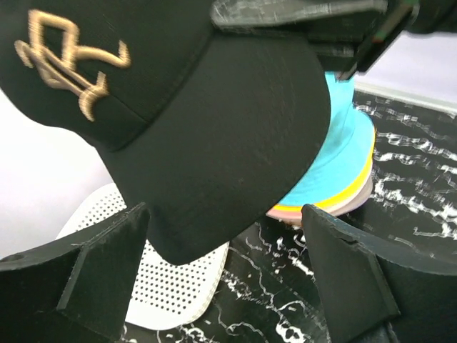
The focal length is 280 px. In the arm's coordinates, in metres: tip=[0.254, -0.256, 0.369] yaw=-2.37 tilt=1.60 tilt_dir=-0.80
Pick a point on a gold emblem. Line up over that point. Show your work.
Gold emblem: at (58, 71)
Going straight down, the gripper lands at: (226, 210)
Gap right in the picture ~ -0.061 m
Gap up in the picture ~ 0.039 m
Picture right, in the arm's axes = (cos(yaw), sin(yaw)) = (cos(-2.37), sin(-2.37)) = (-0.717, -0.697)
Picture up, in the arm's axes = (-sin(yaw), cos(yaw)) = (0.697, -0.717)
Move = gap right * picture right + gap up * picture up = -0.061 * (-0.717, -0.697) + 0.039 * (0.697, -0.717) = (0.071, 0.015) m
New position = tip + move = (0.254, -0.256) + (0.071, 0.015) = (0.325, -0.241) m
Distance to move = sqrt(0.071**2 + 0.015**2) = 0.073 m
Lined up already (within 0.02 m)? 0.073 >= 0.02, so no
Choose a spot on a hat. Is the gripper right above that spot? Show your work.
Hat: at (198, 116)
Going straight down, the gripper lands at: (226, 210)
Gap right in the picture ~ -0.002 m
Gap up in the picture ~ 0.030 m
Picture right, in the arm's axes = (cos(yaw), sin(yaw)) = (cos(-2.37), sin(-2.37)) = (-0.717, -0.697)
Picture up, in the arm's axes = (-sin(yaw), cos(yaw)) = (0.697, -0.717)
Move = gap right * picture right + gap up * picture up = -0.002 * (-0.717, -0.697) + 0.030 * (0.697, -0.717) = (0.022, -0.020) m
New position = tip + move = (0.254, -0.256) + (0.022, -0.020) = (0.276, -0.276) m
Distance to move = sqrt(0.022**2 + (-0.020)**2) = 0.030 m
Lined up (within 0.02 m)? 0.030 >= 0.02, so no
